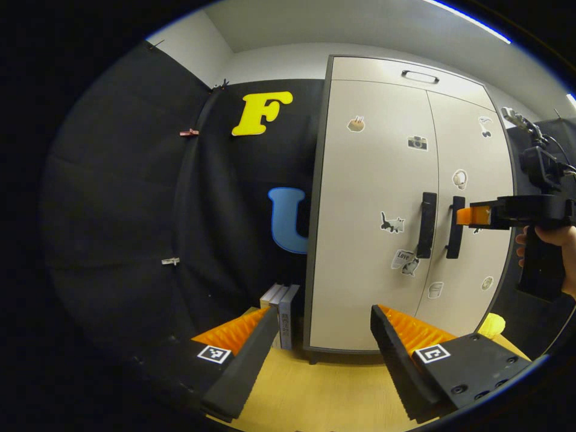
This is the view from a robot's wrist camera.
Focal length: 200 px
i need the depth for the spot at column 188, row 213
A: 157.7cm
B: 88.8cm
Answer:
B
Camera distance of the spot at column 204, row 107?
A: 8.3cm
B: 88.1cm
C: 40.1cm
D: 18.2cm
Answer:
B
Which is closer to where the photo was taken from, the spot at column 350, row 204 or the spot at column 284, row 256?
A: the spot at column 350, row 204
B: the spot at column 284, row 256
Answer:
A
Compute the depth of the spot at column 433, row 265 in camera coordinates.
A: 12.3cm
B: 19.7cm
C: 31.5cm
Answer:
C
How far off is the spot at column 373, row 85 from whoever took this picture?
A: 128.4cm
B: 18.0cm
C: 66.8cm
D: 34.7cm
Answer:
D
